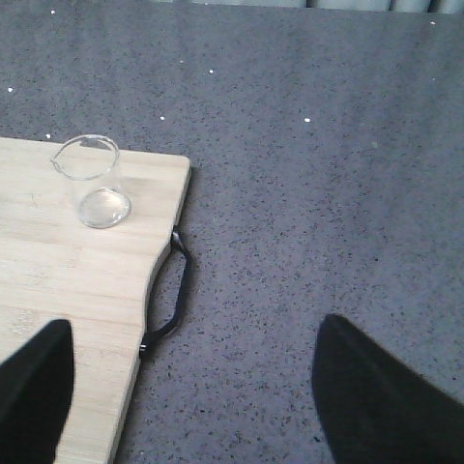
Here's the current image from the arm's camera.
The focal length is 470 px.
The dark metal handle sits 0.219m from the gripper's fingertips.
